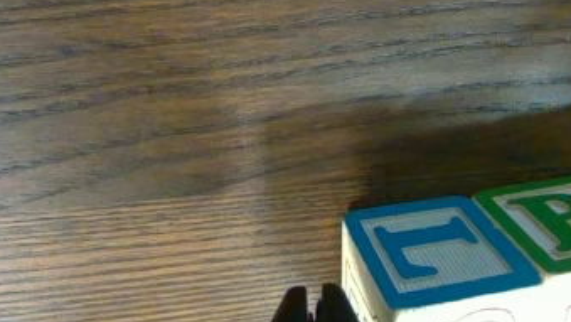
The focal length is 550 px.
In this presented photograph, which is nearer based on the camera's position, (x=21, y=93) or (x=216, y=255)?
(x=21, y=93)

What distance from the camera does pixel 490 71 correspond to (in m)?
0.110

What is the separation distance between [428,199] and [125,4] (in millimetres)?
73

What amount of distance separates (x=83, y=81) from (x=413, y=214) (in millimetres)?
69

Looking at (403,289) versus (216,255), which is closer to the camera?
(403,289)

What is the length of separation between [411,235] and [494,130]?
1.21 inches

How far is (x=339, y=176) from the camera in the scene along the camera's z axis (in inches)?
4.52

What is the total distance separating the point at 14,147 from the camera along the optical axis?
0.327 ft

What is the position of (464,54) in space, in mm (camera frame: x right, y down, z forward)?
(36, -21, 107)

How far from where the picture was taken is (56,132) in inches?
3.92

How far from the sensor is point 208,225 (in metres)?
0.114

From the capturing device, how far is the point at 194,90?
0.331ft

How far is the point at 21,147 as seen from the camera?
0.327 feet

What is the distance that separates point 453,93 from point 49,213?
83mm

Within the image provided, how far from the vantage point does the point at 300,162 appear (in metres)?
0.112

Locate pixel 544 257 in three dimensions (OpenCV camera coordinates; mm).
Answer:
(49, 18, 101)

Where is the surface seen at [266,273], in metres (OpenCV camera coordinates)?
(-0.004, 0.025, 0.123)

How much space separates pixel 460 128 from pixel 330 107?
3.0 cm

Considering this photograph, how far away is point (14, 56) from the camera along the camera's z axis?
9.3 centimetres
